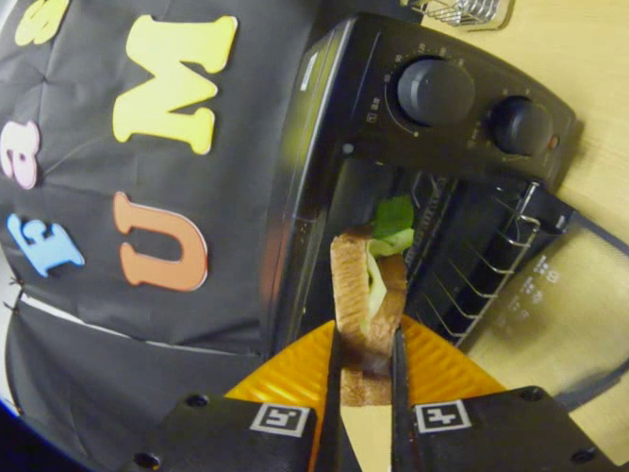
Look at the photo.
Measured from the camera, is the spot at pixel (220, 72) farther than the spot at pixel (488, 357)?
yes

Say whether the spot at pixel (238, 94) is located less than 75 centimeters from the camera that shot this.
yes

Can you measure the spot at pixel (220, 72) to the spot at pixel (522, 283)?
67.3 centimeters

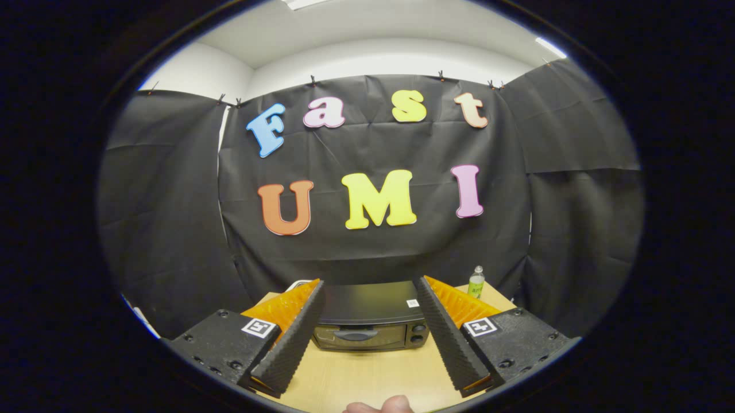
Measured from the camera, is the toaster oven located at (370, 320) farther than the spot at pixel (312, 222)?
no

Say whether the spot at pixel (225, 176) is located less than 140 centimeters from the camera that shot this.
yes

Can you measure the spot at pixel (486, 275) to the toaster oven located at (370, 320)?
84.8 centimeters

